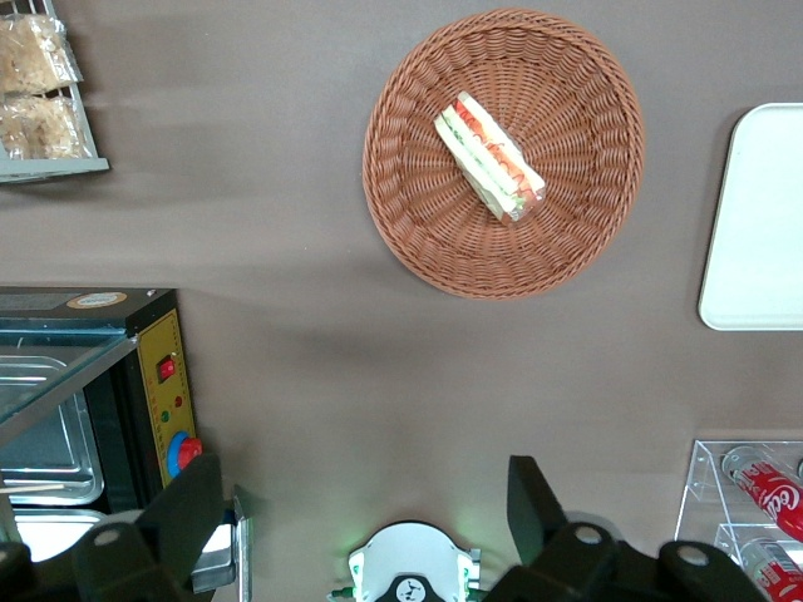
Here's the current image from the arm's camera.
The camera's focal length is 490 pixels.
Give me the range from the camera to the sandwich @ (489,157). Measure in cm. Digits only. 46.2
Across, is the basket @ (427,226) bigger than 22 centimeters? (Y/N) Y
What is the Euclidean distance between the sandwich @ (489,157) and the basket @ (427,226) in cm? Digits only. 13.3
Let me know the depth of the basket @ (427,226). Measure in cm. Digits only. 57.4
